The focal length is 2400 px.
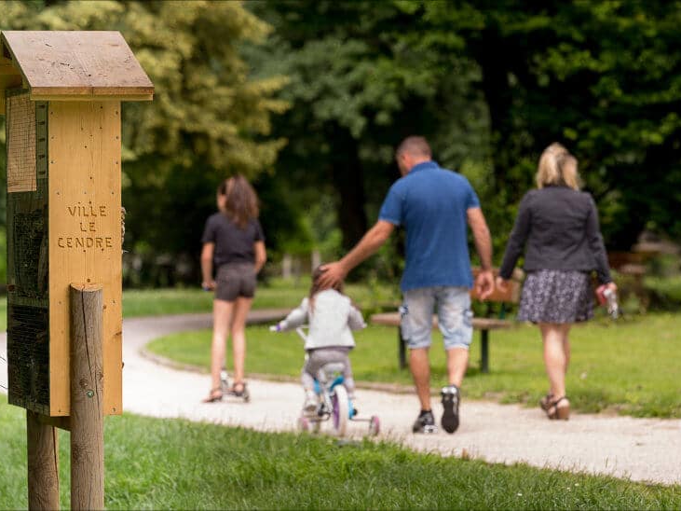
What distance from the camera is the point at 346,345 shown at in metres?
16.4

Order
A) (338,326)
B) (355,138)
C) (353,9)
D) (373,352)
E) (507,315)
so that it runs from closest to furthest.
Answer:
(338,326) < (373,352) < (507,315) < (353,9) < (355,138)

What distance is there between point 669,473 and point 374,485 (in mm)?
1814

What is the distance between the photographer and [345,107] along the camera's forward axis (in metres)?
46.3

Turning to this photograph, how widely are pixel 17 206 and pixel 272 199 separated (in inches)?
2208

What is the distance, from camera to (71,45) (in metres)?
9.20

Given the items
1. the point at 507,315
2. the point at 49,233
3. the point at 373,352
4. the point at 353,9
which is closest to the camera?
the point at 49,233

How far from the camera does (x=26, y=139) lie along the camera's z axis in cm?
936

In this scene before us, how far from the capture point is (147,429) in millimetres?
15726

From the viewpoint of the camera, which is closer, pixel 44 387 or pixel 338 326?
pixel 44 387

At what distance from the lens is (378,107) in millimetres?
47252

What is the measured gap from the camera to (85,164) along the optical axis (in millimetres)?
8930

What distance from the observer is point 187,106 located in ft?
130

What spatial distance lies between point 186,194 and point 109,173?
5725cm

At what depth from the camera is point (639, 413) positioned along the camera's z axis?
17.5 metres

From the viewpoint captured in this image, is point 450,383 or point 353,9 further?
point 353,9

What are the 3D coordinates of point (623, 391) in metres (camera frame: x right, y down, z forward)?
(2.30, 1.10, 19.51)

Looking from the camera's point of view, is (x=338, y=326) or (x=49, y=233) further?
(x=338, y=326)

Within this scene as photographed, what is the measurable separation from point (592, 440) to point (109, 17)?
22.7m

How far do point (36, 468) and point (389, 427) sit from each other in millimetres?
7456

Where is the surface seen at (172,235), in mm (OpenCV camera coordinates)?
(-4691, -560, 67229)

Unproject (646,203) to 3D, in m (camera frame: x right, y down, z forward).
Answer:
(5.34, -0.90, 41.85)

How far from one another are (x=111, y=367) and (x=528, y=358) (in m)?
17.9
